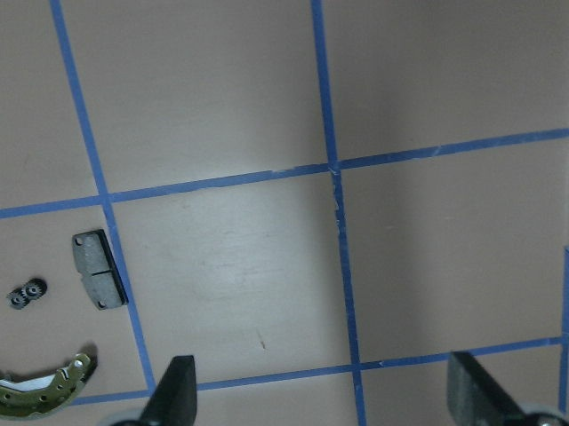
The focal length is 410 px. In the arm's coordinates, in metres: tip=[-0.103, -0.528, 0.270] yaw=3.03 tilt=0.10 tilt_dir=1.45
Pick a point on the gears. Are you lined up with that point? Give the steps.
Gears: at (26, 293)
Going straight down, the gripper lands at: (300, 213)
Offset right in the image ~ -0.297 m
Offset up in the image ~ -0.080 m
Image right, in the arm's axes = (cos(yaw), sin(yaw)) = (cos(3.03), sin(3.03)) = (-0.994, 0.111)
Image up, in the arm's axes = (-sin(yaw), cos(yaw)) = (-0.111, -0.994)
Move = offset right * image right + offset up * image up = -0.297 * (-0.994, 0.111) + (-0.080) * (-0.111, -0.994) = (0.304, 0.047) m
Goal = tip + move = (-0.103, -0.528) + (0.304, 0.047) = (0.201, -0.481) m
Length of the move = sqrt(0.304**2 + 0.047**2) = 0.308 m
Lined up (within 0.02 m)? 0.308 >= 0.02, so no
